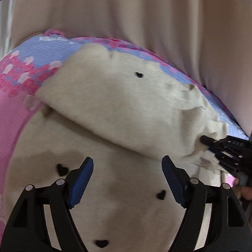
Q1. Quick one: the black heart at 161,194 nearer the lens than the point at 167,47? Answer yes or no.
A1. yes

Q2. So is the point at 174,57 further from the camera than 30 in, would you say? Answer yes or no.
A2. no

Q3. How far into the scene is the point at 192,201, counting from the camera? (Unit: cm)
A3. About 5.2 cm.

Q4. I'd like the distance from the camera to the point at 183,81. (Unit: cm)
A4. Looks like 38.6 cm.

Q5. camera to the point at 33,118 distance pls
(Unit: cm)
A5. Depth: 15.7 cm.

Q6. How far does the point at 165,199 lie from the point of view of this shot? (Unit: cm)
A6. 16.6 cm.

